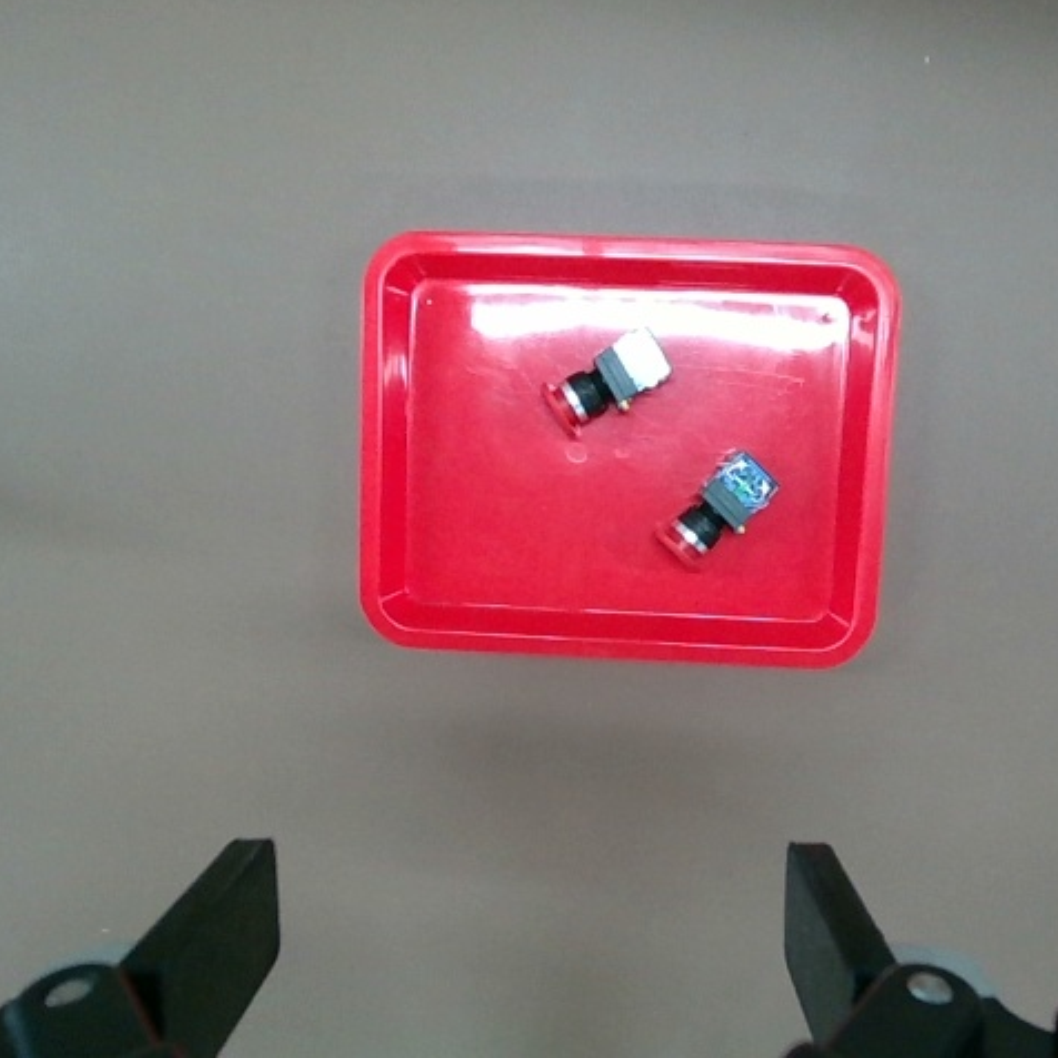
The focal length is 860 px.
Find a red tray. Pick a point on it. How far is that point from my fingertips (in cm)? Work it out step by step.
Where the fingertips would meet: at (535, 859), depth ≈ 16.4 cm
Red tray: at (474, 547), depth ≈ 57.8 cm
Ahead = object depth − fingertip depth = 57.8 − 16.4 = 41.4 cm
Right of the fingertips ≈ -6.6 cm
Down from the fingertips ≈ -5.3 cm
Straight-line distance = √(ahead² + right² + down²) = √(41.4² + (-6.6)² + (-5.3)²) = 42.3 cm
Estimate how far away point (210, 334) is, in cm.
56.8
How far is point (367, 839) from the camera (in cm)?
60.7
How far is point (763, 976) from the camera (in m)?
0.608
